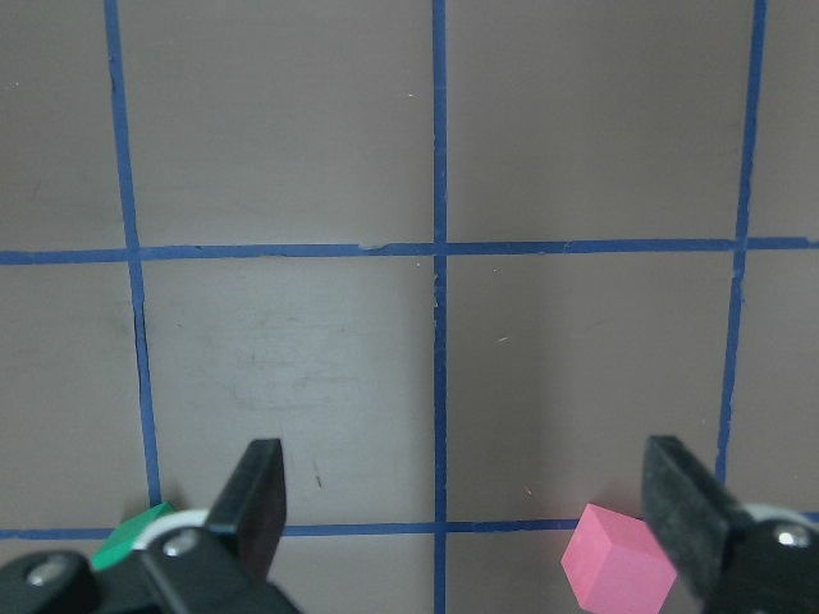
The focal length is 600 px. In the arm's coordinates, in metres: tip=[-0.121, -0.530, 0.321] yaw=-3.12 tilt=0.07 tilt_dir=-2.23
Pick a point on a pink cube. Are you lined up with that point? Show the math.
Pink cube: at (618, 568)
Spot straight below the gripper: (426, 292)
Offset right in the picture ≈ 0.139 m
Offset up in the picture ≈ -0.204 m
Picture right, in the arm's axes = (cos(yaw), sin(yaw)) = (cos(-3.12), sin(-3.12)) = (-1.000, -0.022)
Picture up, in the arm's axes = (-sin(yaw), cos(yaw)) = (0.022, -1.000)
Move = offset right * picture right + offset up * picture up = 0.139 * (-1.000, -0.022) + (-0.204) * (0.022, -1.000) = (-0.143, 0.201) m
New position = tip + move = (-0.121, -0.530) + (-0.143, 0.201) = (-0.264, -0.329) m
Length of the move = sqrt((-0.143)^2 + 0.201^2) = 0.247 m
Lined up (within 0.02 m)? 0.247 >= 0.02, so no
